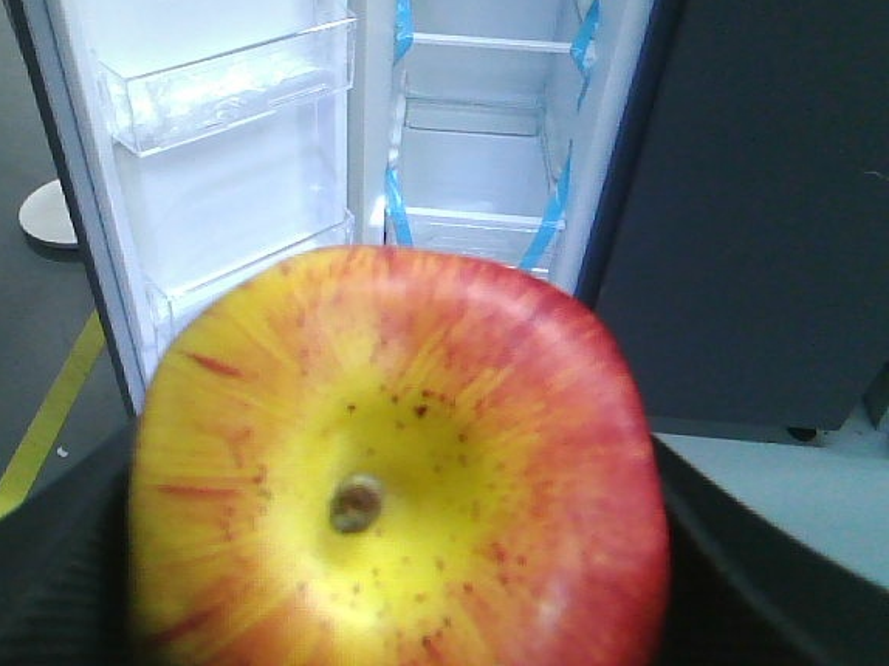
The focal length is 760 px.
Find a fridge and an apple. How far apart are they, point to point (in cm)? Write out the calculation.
Fridge: at (264, 92), depth: about 82.9 cm
Apple: at (395, 465), depth: about 9.0 cm
Offset in the image plane: about 25.8 cm
Depth offset = 82.9 - 9.0 = 73.9 cm
Distance = sqrt(offset in the image plane^2 + depth offset^2) = sqrt(25.8^2 + 73.9^2) = 78.3 cm
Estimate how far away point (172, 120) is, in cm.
76.6
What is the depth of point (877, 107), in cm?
96.1
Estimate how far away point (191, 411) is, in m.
0.090
